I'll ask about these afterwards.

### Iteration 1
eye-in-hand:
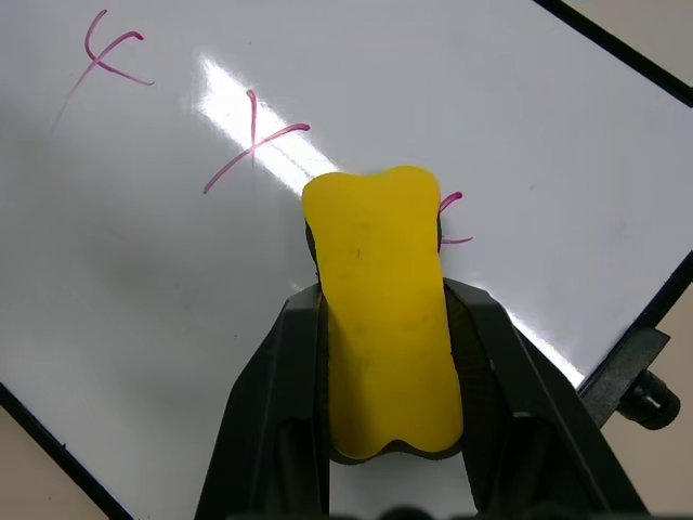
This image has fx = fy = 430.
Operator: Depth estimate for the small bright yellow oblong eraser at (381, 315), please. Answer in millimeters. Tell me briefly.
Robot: 88 mm from the camera.
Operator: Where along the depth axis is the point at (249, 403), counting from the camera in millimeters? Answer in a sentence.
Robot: The point at (249, 403) sits about 65 mm away.
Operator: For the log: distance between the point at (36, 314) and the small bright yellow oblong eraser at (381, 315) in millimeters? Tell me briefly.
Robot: Just about 112 mm.

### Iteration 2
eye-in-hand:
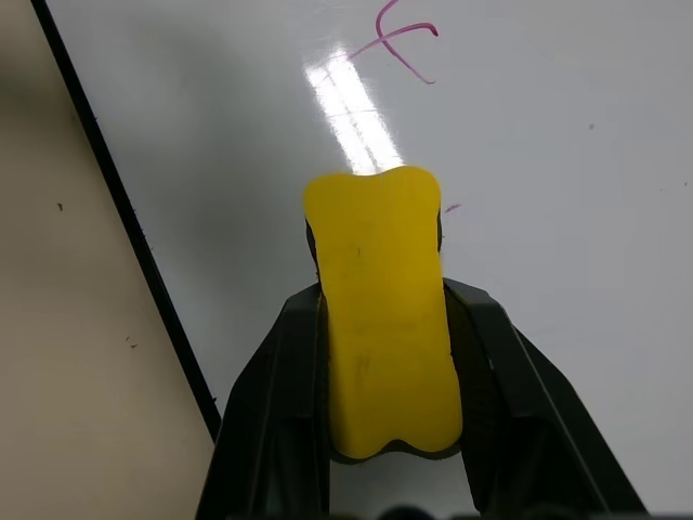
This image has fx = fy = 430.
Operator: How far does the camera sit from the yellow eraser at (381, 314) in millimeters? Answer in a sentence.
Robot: That's 83 mm.

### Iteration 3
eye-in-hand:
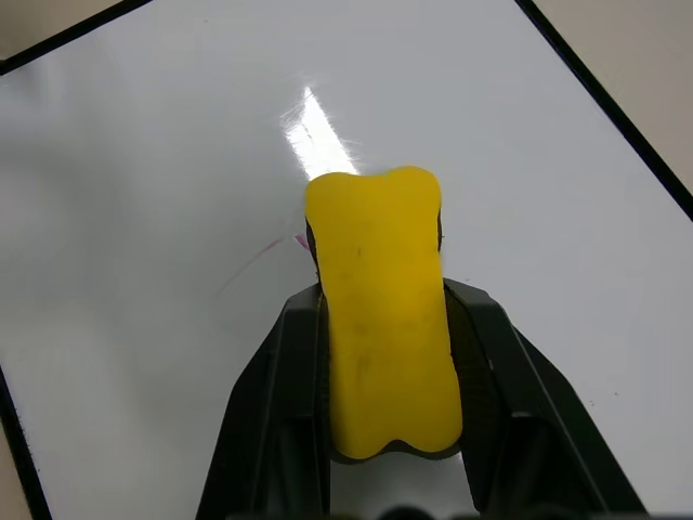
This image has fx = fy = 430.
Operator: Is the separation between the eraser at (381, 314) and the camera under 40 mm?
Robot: No
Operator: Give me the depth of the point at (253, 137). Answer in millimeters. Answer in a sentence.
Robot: I'd say 136 mm.
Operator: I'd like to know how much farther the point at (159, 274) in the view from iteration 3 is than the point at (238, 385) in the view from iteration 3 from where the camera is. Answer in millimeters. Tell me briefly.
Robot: By about 59 mm.
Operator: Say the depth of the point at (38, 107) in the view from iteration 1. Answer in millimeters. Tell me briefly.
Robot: Around 138 mm.
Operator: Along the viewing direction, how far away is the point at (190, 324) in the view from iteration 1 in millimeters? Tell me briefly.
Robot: Estimated at 128 mm.
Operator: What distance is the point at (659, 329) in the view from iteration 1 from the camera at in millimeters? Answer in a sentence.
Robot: That's 117 mm.
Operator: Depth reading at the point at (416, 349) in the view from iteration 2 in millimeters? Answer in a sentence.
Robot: That's 81 mm.
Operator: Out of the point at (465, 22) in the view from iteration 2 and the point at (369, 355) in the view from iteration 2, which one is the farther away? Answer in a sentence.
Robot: The point at (465, 22) in the view from iteration 2 is further.
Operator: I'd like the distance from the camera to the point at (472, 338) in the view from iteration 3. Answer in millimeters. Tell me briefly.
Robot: Roughly 74 mm.
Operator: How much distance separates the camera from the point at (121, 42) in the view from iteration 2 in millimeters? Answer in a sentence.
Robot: That's 143 mm.
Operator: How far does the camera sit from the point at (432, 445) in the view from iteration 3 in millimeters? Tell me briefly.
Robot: Roughly 76 mm from the viewpoint.
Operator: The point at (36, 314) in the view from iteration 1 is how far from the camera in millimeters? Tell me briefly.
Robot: About 131 mm.
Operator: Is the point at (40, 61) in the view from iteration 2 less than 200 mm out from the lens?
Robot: Yes
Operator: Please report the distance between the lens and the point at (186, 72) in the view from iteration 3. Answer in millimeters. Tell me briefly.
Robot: About 141 mm from the camera.
